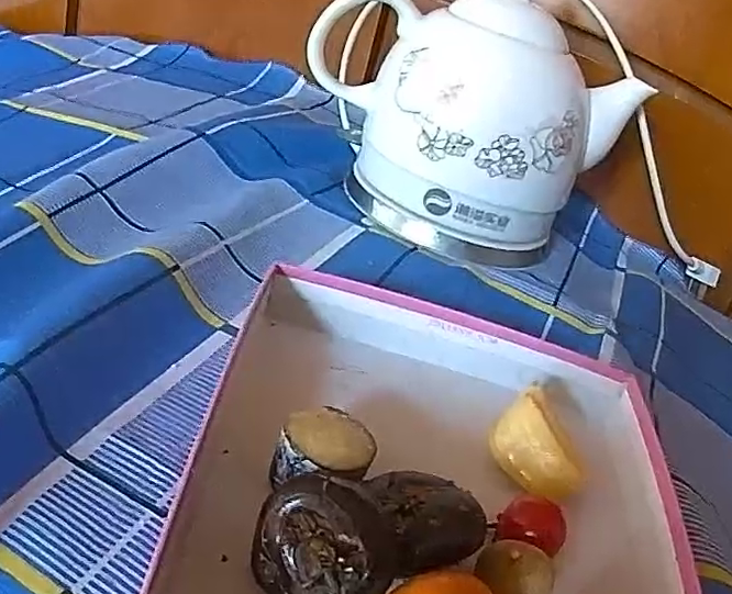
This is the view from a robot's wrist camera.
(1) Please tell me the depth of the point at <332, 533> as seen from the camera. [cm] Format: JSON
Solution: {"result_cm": 18.1}
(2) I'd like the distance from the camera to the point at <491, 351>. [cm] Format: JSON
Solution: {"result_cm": 32.4}
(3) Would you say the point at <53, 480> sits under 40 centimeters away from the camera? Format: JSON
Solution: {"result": true}
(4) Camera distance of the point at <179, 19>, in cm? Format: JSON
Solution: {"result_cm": 69.1}
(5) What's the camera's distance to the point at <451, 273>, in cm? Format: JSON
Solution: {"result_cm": 41.5}
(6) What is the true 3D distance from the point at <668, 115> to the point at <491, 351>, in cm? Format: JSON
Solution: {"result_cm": 36.3}
